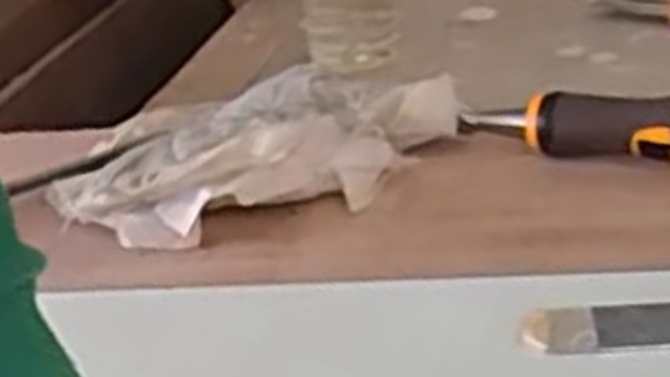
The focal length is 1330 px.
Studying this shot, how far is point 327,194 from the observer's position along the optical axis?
1.910ft

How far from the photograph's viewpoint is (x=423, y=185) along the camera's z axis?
591mm

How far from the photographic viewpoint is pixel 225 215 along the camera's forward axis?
0.58 m

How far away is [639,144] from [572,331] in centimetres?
18.1

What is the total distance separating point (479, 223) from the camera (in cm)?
55.6

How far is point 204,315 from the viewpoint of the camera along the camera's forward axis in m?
0.46

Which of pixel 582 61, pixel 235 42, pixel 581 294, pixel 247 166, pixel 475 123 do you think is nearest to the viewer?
pixel 581 294

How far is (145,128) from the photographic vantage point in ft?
2.23

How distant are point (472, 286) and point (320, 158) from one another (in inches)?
4.94

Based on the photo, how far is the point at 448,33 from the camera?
830mm

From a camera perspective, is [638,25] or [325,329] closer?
[325,329]

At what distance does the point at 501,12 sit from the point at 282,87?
0.846 ft

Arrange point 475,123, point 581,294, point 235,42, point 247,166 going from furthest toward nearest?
point 235,42 > point 475,123 > point 247,166 > point 581,294

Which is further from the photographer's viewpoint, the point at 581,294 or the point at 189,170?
the point at 189,170

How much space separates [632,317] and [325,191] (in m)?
0.19

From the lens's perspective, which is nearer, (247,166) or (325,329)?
(325,329)

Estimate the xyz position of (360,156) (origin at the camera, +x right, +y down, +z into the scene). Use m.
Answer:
(0.011, -0.014, 0.574)

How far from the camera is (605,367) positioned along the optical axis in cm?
39.8

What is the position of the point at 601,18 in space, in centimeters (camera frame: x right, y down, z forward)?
(16.8, -10.7, 83.3)

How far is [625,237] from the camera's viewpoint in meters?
0.52

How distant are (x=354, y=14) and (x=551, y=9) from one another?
0.504 ft

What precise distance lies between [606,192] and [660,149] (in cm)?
3.3

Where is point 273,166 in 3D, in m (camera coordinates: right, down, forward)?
(-0.025, -0.009, 0.554)
